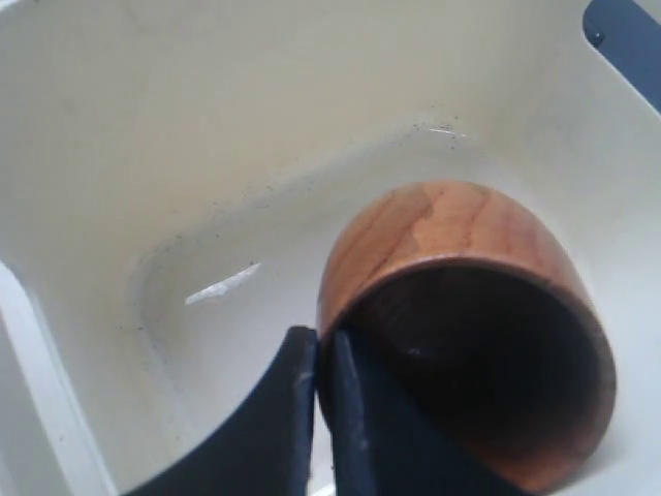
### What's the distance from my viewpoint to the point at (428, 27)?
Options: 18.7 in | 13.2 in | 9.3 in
9.3 in

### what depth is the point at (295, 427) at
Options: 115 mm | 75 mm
75 mm

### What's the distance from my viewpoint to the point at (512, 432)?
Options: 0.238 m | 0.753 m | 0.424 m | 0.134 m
0.134 m

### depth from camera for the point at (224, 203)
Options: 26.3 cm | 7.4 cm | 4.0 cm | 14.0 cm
26.3 cm

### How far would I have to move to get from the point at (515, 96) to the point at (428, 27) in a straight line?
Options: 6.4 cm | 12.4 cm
6.4 cm

